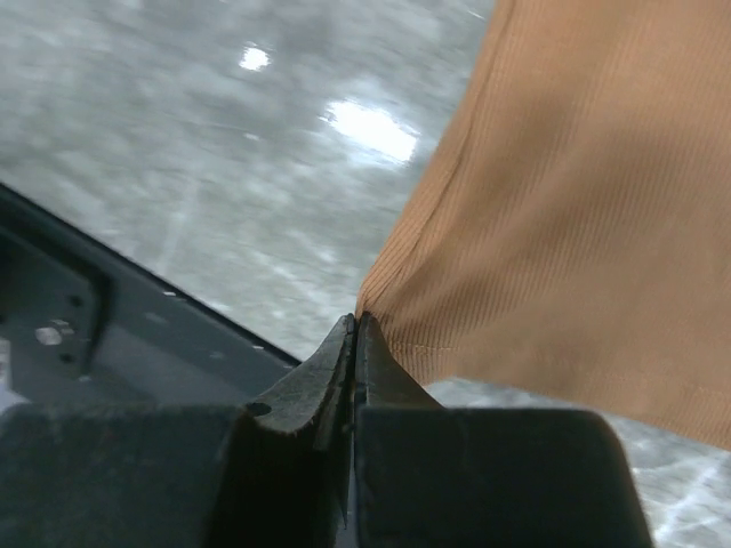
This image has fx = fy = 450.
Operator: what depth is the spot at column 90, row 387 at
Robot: roughly 9.5 inches
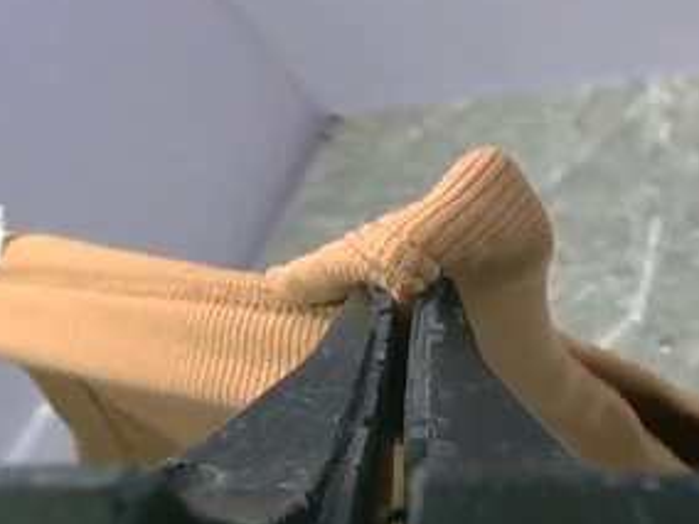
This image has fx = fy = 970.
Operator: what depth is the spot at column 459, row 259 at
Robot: roughly 5.3 inches
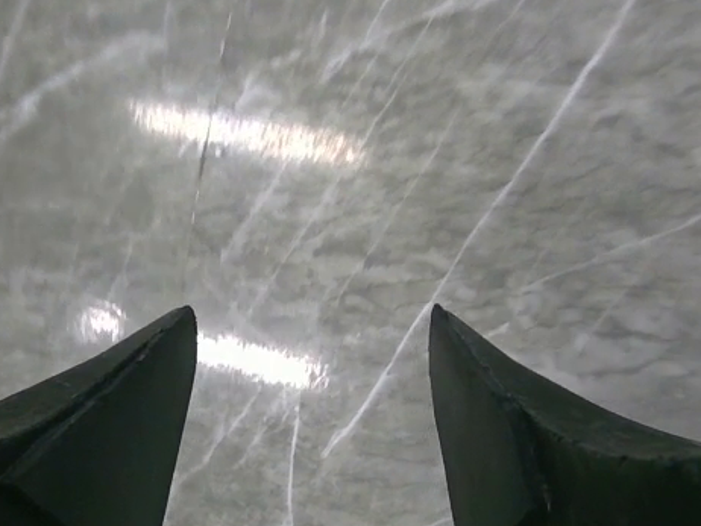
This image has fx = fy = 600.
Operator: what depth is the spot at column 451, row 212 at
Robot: roughly 12.0 inches
